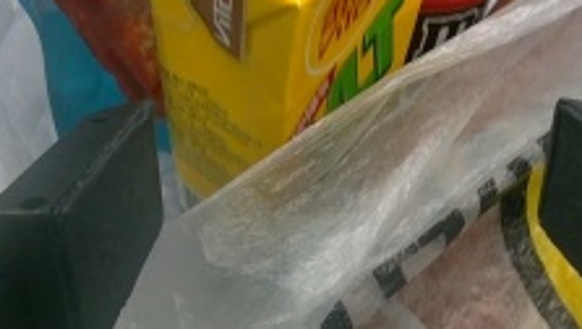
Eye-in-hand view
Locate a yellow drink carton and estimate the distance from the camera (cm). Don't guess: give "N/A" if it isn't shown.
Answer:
(291, 1), 10 cm
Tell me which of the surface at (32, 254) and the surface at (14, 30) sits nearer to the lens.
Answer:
the surface at (32, 254)
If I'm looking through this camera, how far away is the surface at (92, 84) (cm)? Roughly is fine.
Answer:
16 cm
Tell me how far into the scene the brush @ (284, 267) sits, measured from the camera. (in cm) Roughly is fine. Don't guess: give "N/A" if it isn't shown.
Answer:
N/A
